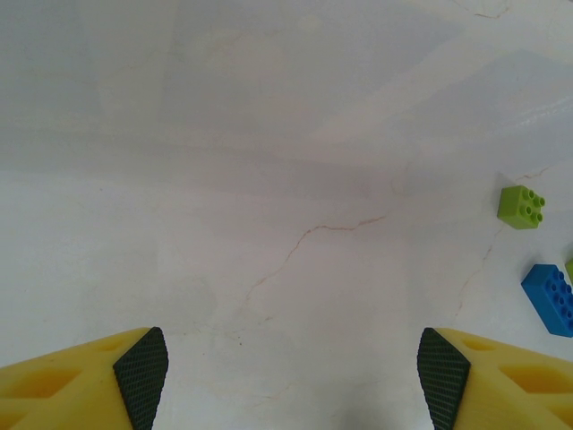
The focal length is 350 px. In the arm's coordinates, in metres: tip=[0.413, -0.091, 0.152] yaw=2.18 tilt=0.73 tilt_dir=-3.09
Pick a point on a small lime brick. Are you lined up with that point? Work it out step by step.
Small lime brick: at (522, 206)
Going straight down, the gripper lands at: (199, 304)
Gap right in the picture: about 0.285 m
Gap up in the picture: about 0.073 m
Picture right, in the arm's axes = (cos(yaw), sin(yaw)) = (cos(2.18), sin(2.18)) = (-0.572, 0.820)
Picture up, in the arm's axes = (-sin(yaw), cos(yaw)) = (-0.820, -0.572)
Move = gap right * picture right + gap up * picture up = 0.285 * (-0.572, 0.820) + 0.073 * (-0.820, -0.572) = (-0.223, 0.192) m
Goal = tip + move = (0.413, -0.091) + (-0.223, 0.192) = (0.190, 0.101) m
Length of the move = sqrt((-0.223)^2 + 0.192^2) = 0.294 m
Lined up (within 0.02 m)? 0.294 >= 0.02, so no
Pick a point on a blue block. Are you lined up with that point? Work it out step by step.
Blue block: at (548, 299)
Going straight down, the gripper lands at: (199, 304)
Gap right in the picture: about 0.315 m
Gap up in the picture: about -0.012 m
Picture right, in the arm's axes = (cos(yaw), sin(yaw)) = (cos(2.18), sin(2.18)) = (-0.572, 0.820)
Picture up, in the arm's axes = (-sin(yaw), cos(yaw)) = (-0.820, -0.572)
Move = gap right * picture right + gap up * picture up = 0.315 * (-0.572, 0.820) + (-0.012) * (-0.820, -0.572) = (-0.170, 0.265) m
Goal = tip + move = (0.413, -0.091) + (-0.170, 0.265) = (0.243, 0.174) m
Length of the move = sqrt((-0.170)^2 + 0.265^2) = 0.315 m
Lined up (within 0.02 m)? 0.315 >= 0.02, so no
